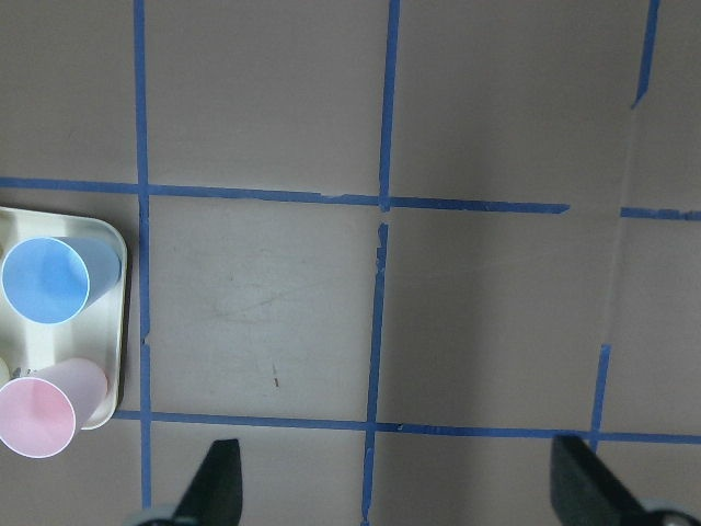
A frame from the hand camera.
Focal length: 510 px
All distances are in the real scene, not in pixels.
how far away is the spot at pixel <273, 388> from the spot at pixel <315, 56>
34.0 centimetres
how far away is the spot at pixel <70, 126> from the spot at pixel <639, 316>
60.6 centimetres
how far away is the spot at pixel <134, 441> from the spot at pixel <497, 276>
42.7 centimetres
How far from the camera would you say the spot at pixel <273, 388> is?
54.1 centimetres
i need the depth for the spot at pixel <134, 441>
55.1 centimetres
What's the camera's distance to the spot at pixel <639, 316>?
52.8 centimetres
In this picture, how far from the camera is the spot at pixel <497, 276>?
52.1 centimetres
